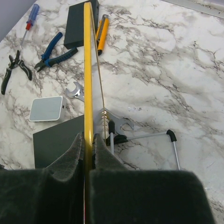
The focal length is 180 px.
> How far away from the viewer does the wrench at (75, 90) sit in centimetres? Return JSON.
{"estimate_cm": 49.7}
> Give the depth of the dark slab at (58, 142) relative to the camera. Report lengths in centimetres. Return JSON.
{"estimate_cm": 43.7}
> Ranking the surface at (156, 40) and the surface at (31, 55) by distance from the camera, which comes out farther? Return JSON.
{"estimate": "surface at (31, 55)"}
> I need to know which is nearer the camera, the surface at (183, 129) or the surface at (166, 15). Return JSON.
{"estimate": "surface at (183, 129)"}
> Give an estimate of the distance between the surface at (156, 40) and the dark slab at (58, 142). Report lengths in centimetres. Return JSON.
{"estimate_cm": 35.6}
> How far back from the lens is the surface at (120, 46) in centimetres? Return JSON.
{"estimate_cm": 50.9}
